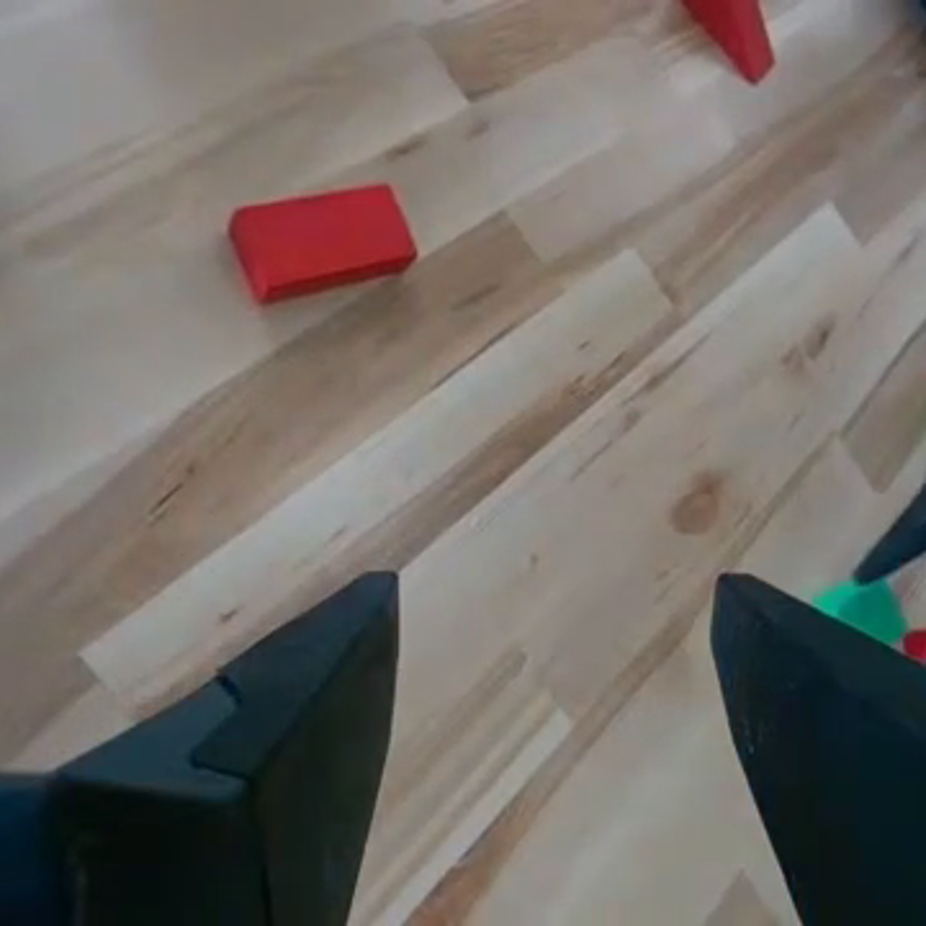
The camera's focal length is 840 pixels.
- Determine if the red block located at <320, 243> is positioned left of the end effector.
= Yes
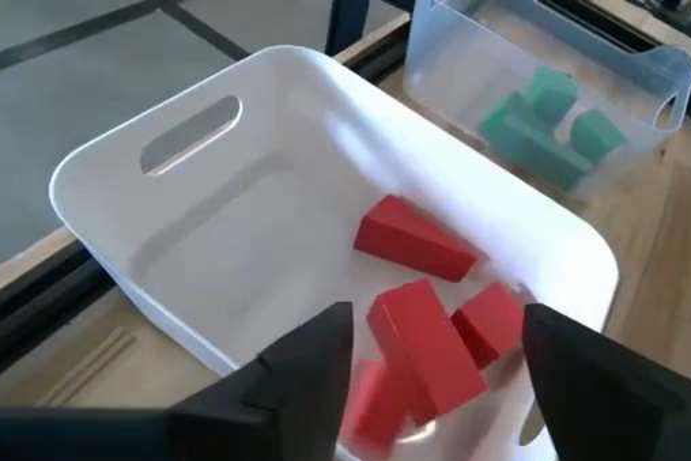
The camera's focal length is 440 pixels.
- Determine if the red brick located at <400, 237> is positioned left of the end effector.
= Yes
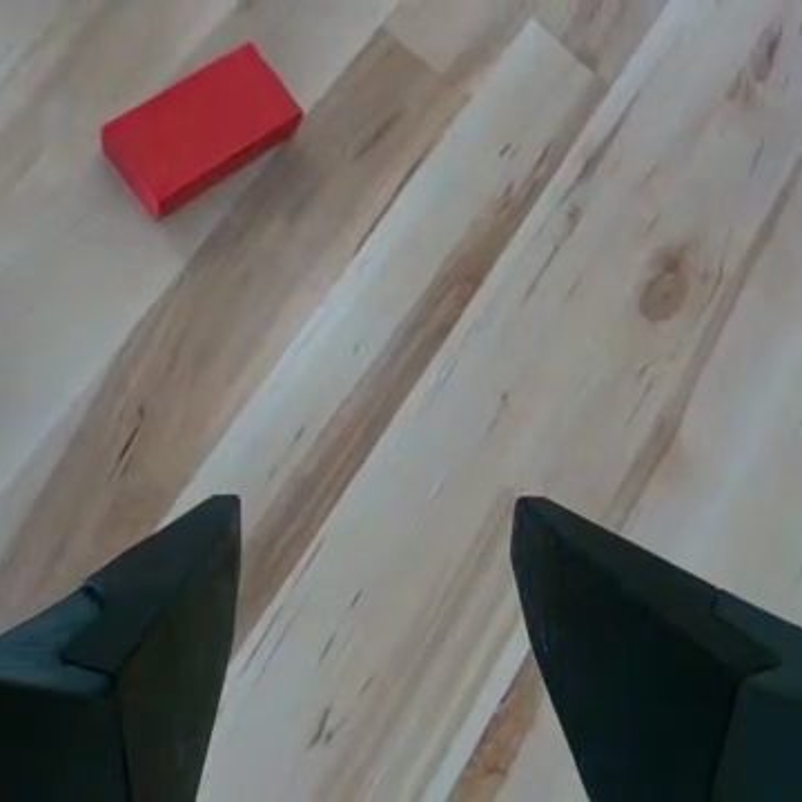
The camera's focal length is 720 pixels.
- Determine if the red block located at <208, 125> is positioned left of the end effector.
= Yes
